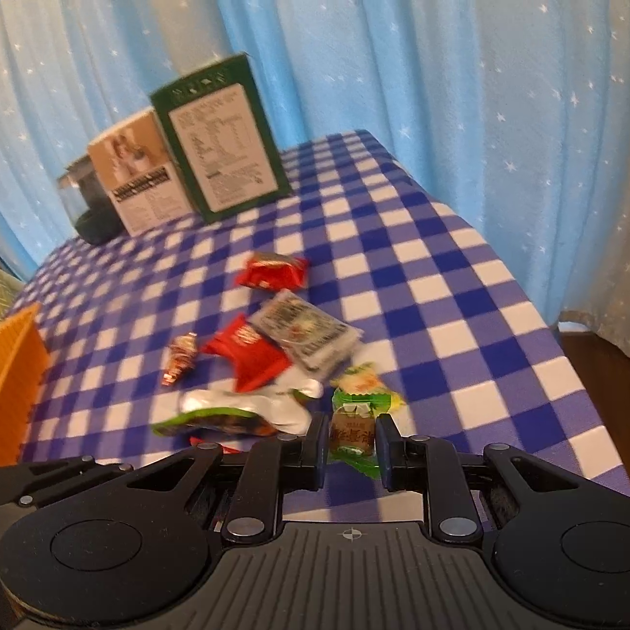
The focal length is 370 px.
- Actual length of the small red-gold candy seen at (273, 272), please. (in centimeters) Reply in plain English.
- 5.4 cm end to end.
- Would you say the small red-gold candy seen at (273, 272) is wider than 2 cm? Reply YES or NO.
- YES
